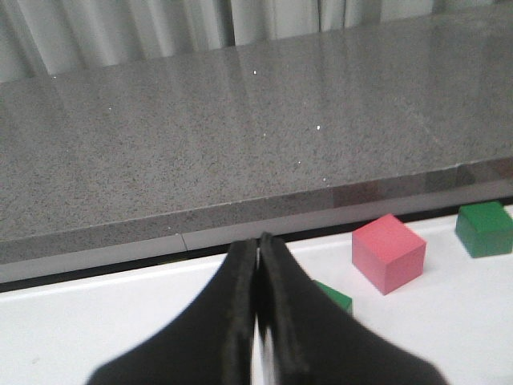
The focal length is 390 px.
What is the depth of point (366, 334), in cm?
6.5
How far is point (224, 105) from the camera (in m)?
0.725
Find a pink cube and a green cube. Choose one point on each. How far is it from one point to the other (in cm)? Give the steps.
Pink cube: pixel (389, 252), depth ≈ 45.1 cm
Green cube: pixel (483, 224), depth ≈ 47.7 cm
Difference in the image plane ≈ 12.4 cm
Depth difference = 47.7 - 45.1 = 2.6 cm
Straight-line distance = √(difference in the image plane² + depth difference²) = √(12.4² + 2.6²) = 12.7 cm
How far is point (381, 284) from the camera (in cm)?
46.8
